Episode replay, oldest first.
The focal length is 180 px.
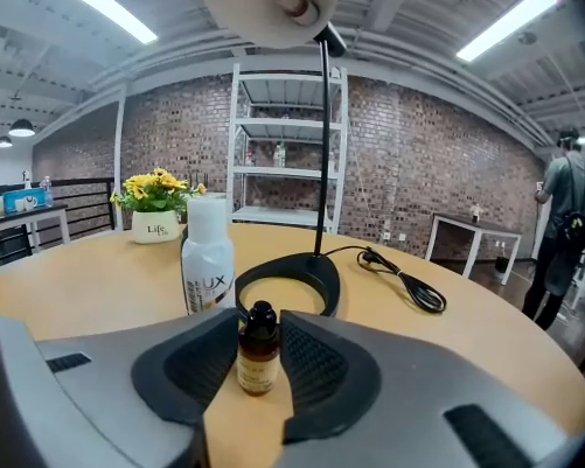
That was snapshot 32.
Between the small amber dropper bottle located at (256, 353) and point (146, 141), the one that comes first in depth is the small amber dropper bottle located at (256, 353).
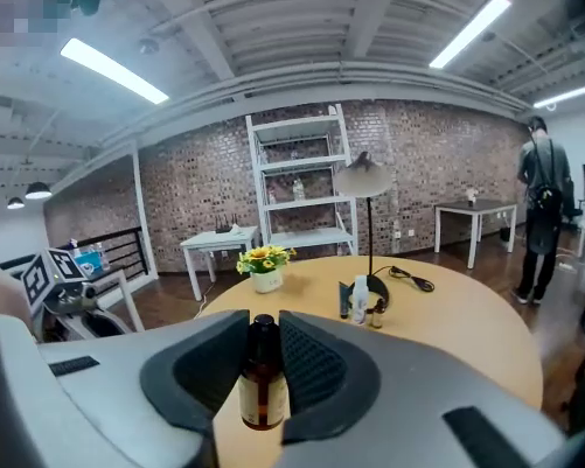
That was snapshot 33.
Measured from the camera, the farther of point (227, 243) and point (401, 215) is point (401, 215).
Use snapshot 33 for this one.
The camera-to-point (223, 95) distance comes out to 1807 millimetres.
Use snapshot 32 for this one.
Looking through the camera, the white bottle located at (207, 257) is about 109 millimetres away.
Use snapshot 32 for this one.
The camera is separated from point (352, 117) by 1911 millimetres.
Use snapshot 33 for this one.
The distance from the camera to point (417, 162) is 2358 millimetres.
